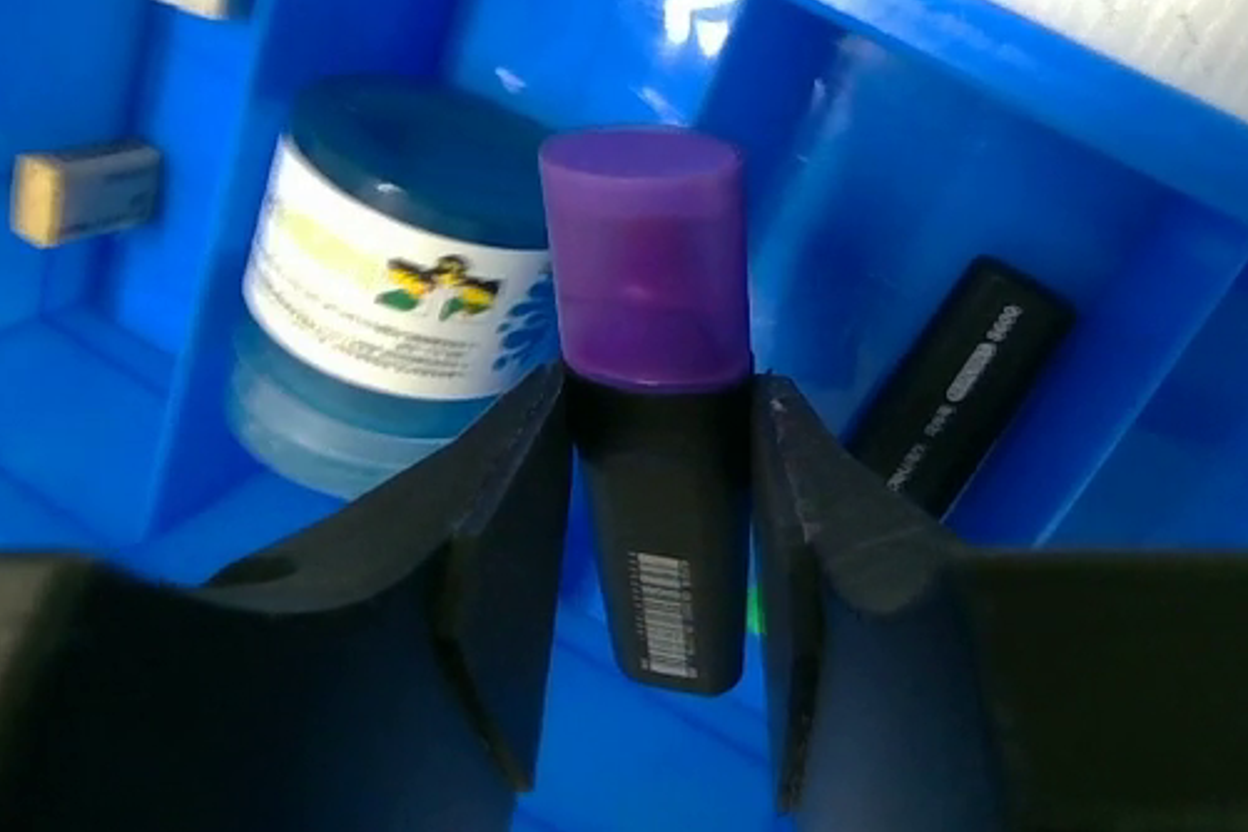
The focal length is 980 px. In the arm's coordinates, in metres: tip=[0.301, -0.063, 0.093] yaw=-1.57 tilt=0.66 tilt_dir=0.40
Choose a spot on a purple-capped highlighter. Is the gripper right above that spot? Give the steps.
Purple-capped highlighter: at (643, 200)
Where the gripper would land: (663, 393)
Error right in the picture: about 0.004 m
Error up in the picture: about 0.034 m
Picture right, in the arm's axes = (cos(yaw), sin(yaw)) = (cos(-1.57), sin(-1.57)) = (0.001, -1.000)
Picture up, in the arm's axes = (-sin(yaw), cos(yaw)) = (1.000, 0.001)
Move = error right * picture right + error up * picture up = 0.004 * (0.001, -1.000) + 0.034 * (1.000, 0.001) = (0.034, -0.004) m
New position = tip + move = (0.301, -0.063) + (0.034, -0.004) = (0.335, -0.067) m
Distance to move = sqrt(0.034^2 + (-0.004)^2) = 0.034 m
Lined up (within 0.02 m)? 0.034 >= 0.02, so no
